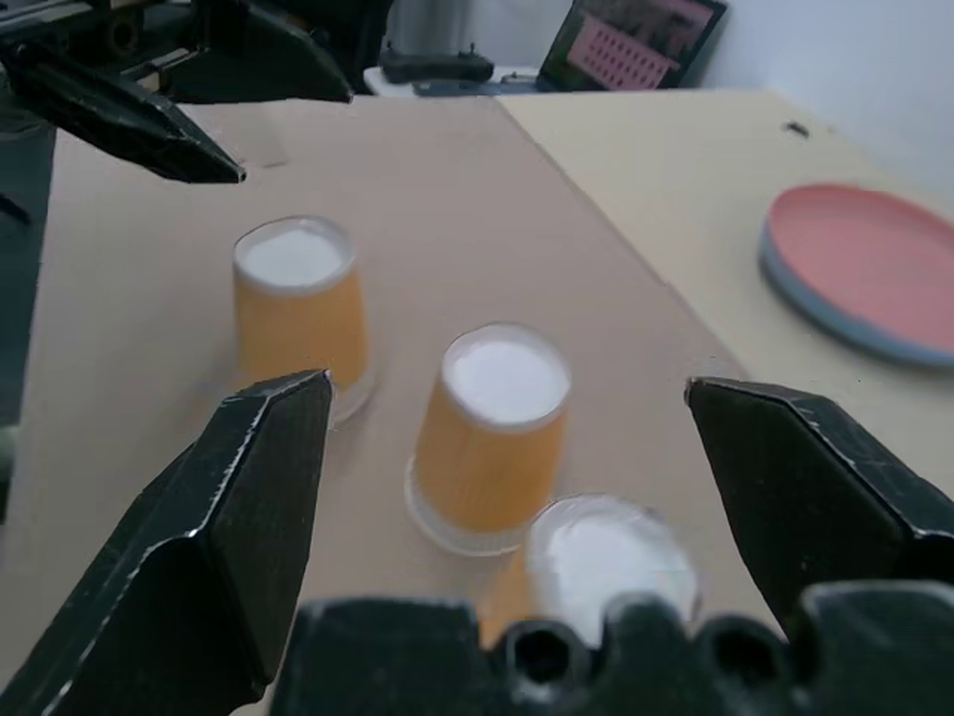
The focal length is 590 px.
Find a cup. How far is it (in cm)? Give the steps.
Position in the image: (300, 302)
Edge pixels: (237, 331), (364, 314)
Size in pixels = sqrt((364 - 237)**2 + (331 - 314)**2) = 128 px
Physical size ~ 6.0 cm
Distance = focal length * physical size / size in pixels = 590 * 6.0 / 128 = 27.7 cm
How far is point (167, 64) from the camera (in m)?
0.23
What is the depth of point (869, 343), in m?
0.40
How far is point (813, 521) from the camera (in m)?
0.07
